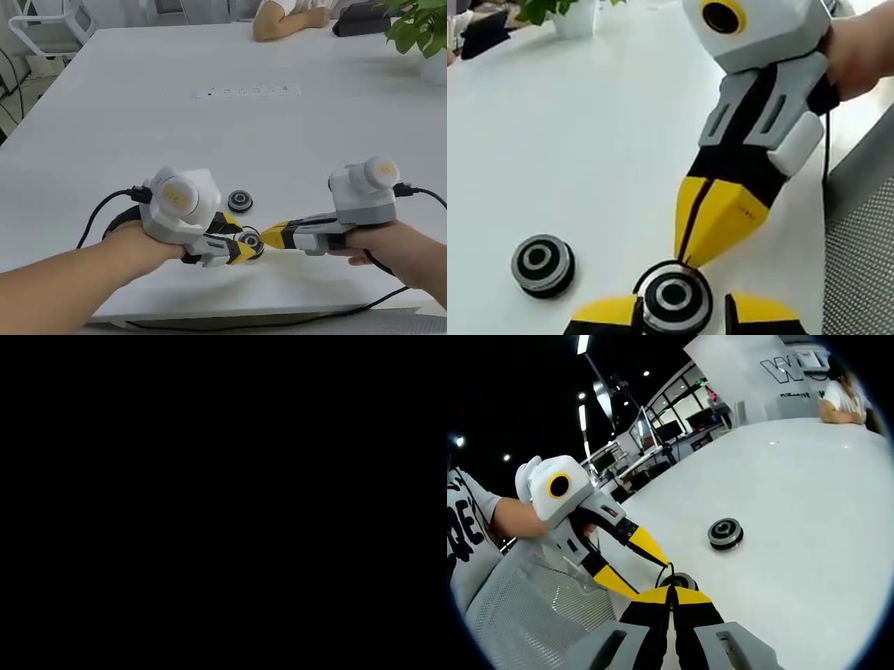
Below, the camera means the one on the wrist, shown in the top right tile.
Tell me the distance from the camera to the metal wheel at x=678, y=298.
0.138m
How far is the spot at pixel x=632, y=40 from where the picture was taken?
0.621m
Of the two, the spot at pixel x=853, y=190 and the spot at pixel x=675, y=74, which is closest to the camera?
the spot at pixel x=853, y=190
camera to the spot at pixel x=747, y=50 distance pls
0.153m
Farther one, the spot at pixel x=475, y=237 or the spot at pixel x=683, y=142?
the spot at pixel x=683, y=142
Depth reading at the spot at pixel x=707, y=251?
0.134m
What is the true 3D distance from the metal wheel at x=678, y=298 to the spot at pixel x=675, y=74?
0.365m
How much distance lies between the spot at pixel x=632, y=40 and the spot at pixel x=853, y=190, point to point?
0.584m
